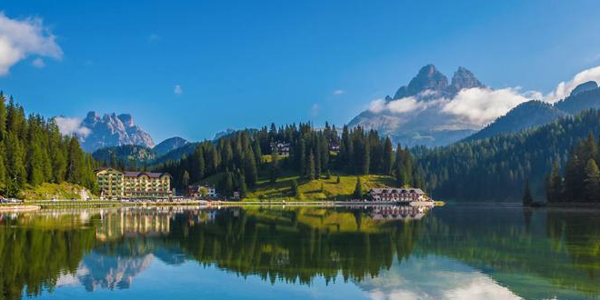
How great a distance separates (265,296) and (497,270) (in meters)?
17.2

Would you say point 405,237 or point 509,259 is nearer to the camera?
point 509,259

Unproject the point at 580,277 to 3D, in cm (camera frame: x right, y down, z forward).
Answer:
(1689, 772, 2898)

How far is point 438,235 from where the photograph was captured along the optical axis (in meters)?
57.0

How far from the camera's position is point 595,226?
67700 mm

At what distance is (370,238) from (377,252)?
11502mm

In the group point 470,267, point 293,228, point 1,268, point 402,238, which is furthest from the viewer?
point 293,228

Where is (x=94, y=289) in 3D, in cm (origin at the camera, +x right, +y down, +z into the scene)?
(-1072, 727, 2401)

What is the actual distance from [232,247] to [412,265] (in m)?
16.6

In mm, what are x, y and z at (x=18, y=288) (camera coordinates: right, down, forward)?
(-14089, 6944, 22947)

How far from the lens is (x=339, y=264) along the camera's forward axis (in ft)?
108

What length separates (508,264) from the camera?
1362 inches

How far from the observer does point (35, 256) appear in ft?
106

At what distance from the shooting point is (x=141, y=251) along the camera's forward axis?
39.4m

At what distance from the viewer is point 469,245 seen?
4605 cm

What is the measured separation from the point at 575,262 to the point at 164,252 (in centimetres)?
3171

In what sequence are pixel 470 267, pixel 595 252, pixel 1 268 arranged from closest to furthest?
pixel 1 268
pixel 470 267
pixel 595 252

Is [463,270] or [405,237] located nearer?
[463,270]

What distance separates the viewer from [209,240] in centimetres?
4854

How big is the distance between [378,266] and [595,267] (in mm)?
14575

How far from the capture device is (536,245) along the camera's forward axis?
149 ft

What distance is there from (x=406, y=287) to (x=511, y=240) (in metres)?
29.5

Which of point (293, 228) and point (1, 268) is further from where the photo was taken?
point (293, 228)
